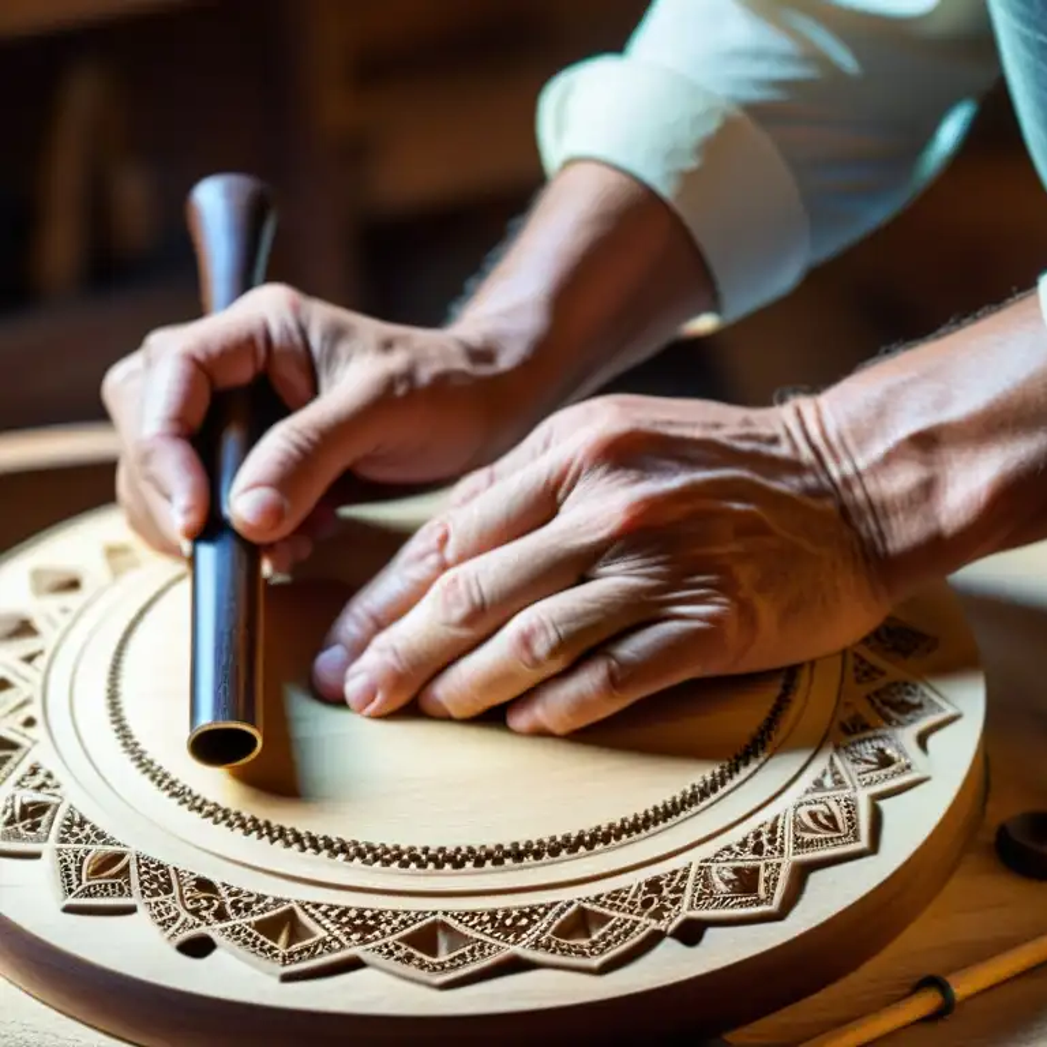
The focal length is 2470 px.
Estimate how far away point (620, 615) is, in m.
0.76
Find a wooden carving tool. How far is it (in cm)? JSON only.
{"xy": [225, 451], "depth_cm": 82.8}
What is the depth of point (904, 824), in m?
0.73
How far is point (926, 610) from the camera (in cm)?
83.4
